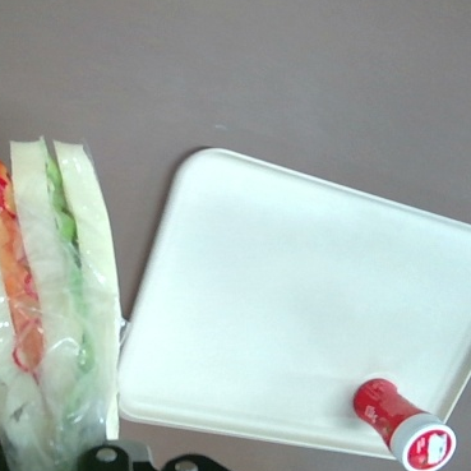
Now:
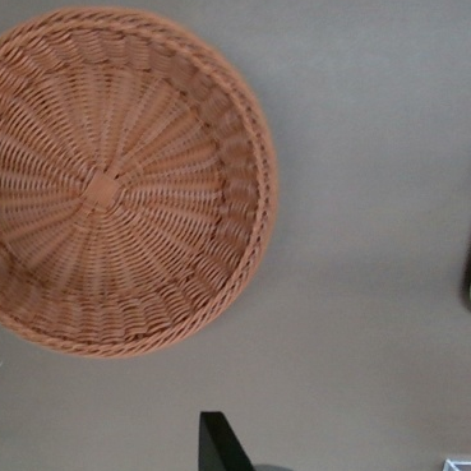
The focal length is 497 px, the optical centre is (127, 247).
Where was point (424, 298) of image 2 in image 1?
hidden
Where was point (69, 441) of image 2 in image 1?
out of view
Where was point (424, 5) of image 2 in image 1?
[85, 87]
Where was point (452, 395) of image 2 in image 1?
out of view
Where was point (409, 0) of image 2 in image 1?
[70, 77]
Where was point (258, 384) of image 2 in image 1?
out of view
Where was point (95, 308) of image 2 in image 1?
out of view
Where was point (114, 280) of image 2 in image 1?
out of view
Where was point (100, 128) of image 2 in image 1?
out of view
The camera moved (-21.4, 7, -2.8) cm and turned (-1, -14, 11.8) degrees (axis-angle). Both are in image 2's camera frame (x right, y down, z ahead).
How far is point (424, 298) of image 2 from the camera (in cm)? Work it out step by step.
In image 1: hidden, so can't triangulate
Estimated depth: about 48.9 cm
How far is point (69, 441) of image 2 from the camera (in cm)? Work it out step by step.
In image 1: out of view, so can't triangulate
Estimated depth: about 54.8 cm
